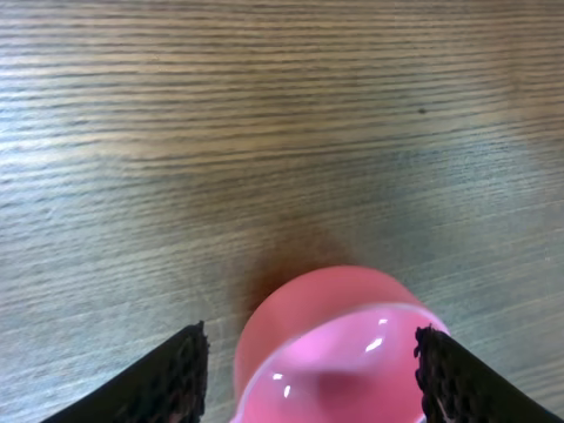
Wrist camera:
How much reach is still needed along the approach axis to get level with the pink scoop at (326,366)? 1.5 inches or so.
